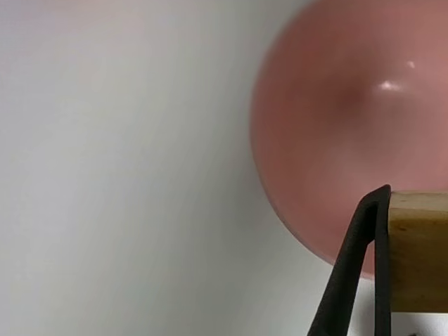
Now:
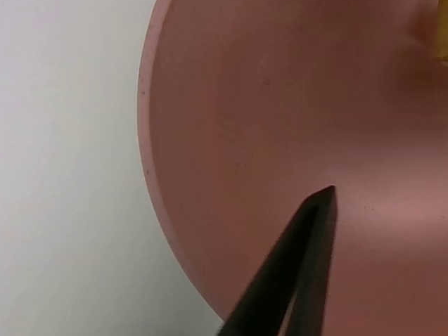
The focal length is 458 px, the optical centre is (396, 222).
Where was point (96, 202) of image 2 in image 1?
[182, 199]
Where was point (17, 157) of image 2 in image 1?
[133, 169]
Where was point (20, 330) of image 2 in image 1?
[118, 293]
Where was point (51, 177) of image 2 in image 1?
[154, 182]
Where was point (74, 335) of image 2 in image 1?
[156, 297]
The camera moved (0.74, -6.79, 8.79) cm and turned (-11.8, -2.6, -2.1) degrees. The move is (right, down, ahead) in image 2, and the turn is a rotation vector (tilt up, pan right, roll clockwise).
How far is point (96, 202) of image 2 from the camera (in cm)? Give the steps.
Match in image 1: (182, 199)
Lens distortion: small
Without the rotation = (182, 199) rotated by (11.8, 2.6, 2.1) degrees = (203, 96)
Disparity in x = 203 - 96 = 107 px
Pixels from centre = 203 - 396 = -193 px
Depth = (focal length * move right - pixels from centre * move ahead) / disparity = (458 * 0.74 - (-193) * 8.79) / 107 = (338.92 - (-1696.47)) / 107 = 2035.39 / 107 = 19.0 cm
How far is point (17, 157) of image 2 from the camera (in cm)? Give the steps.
Match in image 1: (133, 169)
Lens distortion: small
Without the rotation = (133, 169) rotated by (11.8, 2.6, 2.1) degrees = (152, 63)
Disparity in x = 152 - 17 = 135 px
Pixels from centre = 152 - 396 = -244 px
Depth = (focal length * move right - pixels from centre * move ahead) / disparity = (458 * 0.74 - (-244) * 8.79) / 135 = (338.92 - (-2144.76)) / 135 = 2483.68 / 135 = 18.4 cm
